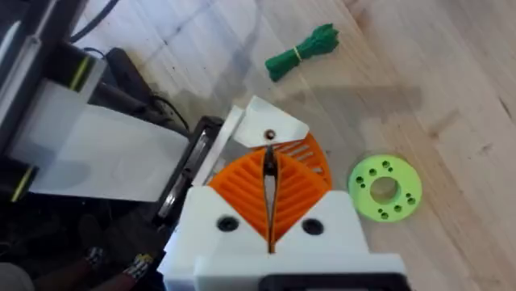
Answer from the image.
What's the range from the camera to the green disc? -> About 0.380 m.
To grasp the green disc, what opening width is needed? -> About 0.090 m.
